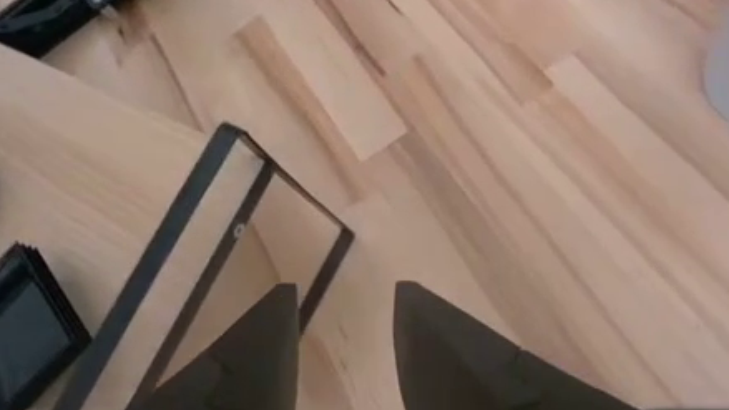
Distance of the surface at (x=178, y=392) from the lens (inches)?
2.3

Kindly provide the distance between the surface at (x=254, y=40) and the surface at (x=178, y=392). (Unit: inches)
17.4

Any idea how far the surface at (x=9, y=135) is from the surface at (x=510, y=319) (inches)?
12.7

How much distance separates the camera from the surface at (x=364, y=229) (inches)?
15.0

